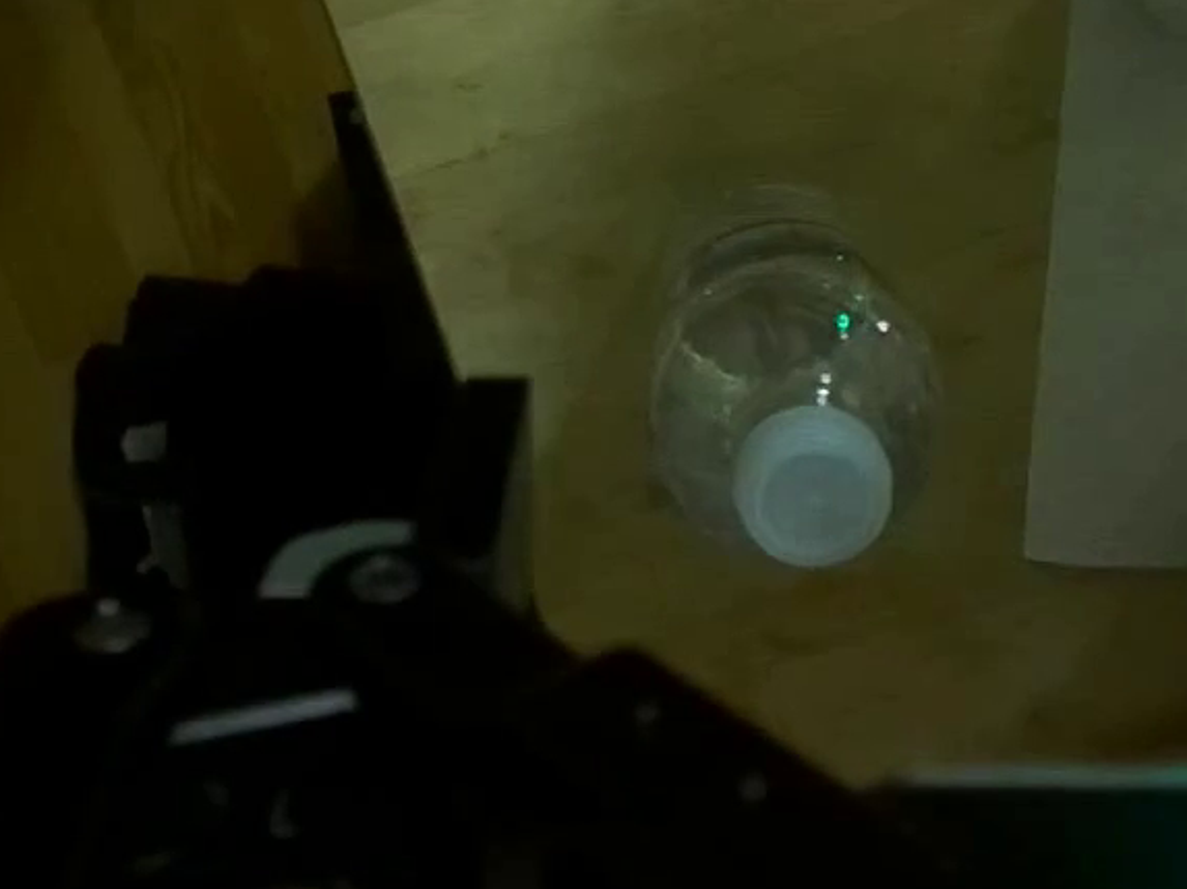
I'd like to know the width of the cap. Report lengths in m. No need to be exact. Just the number.
0.03
